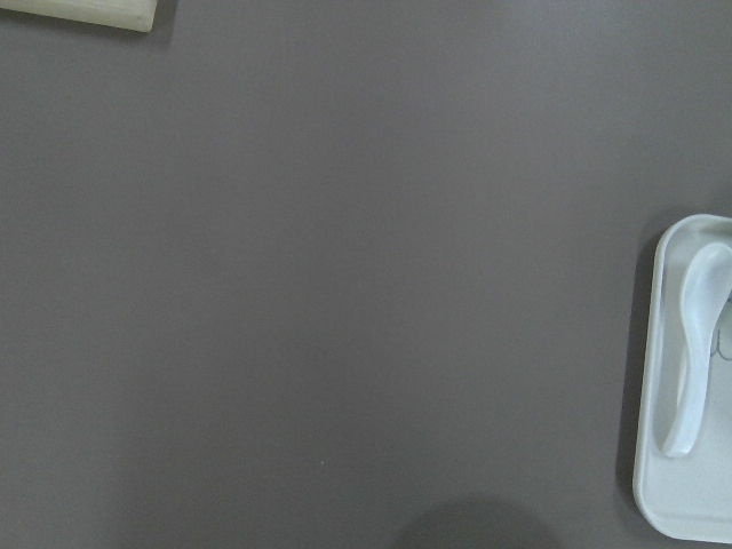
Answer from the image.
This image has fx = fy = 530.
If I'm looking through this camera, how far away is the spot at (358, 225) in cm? Roughly 34.9 centimeters.
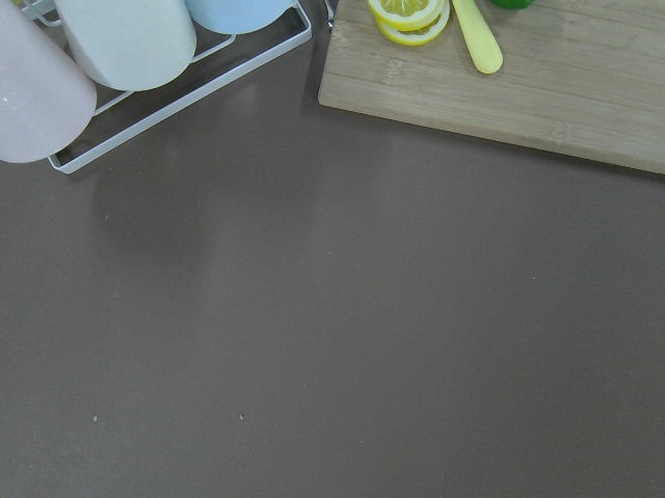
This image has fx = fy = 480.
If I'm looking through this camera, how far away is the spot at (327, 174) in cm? Roughly 38.3 centimeters.
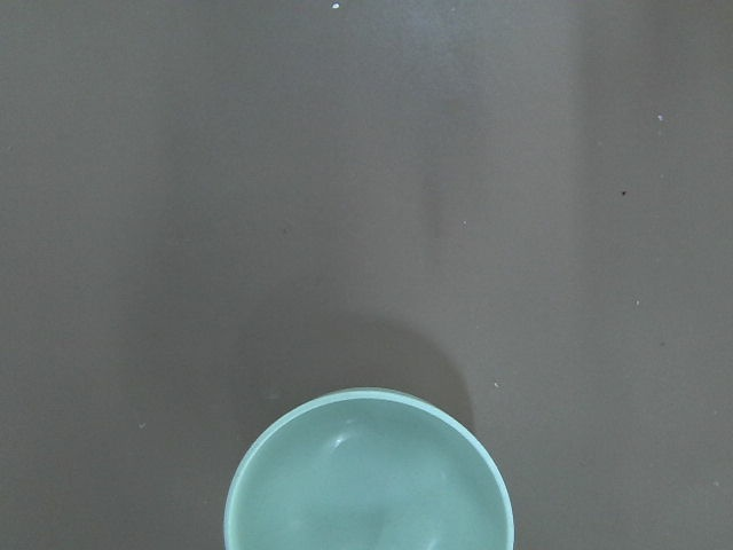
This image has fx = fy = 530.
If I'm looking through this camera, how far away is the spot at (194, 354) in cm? Roughly 29.8 centimeters.
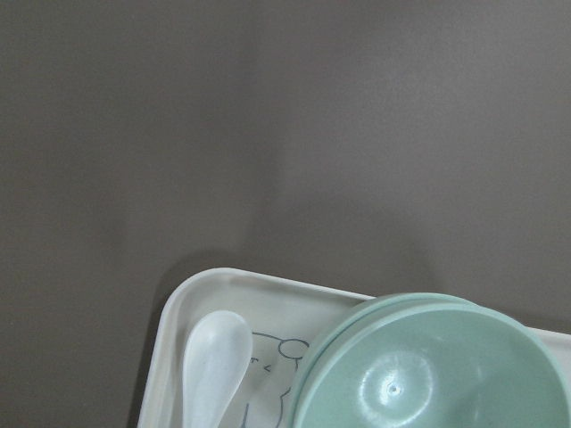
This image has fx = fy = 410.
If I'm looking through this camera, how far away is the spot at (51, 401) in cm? Roughly 22.9 centimeters.
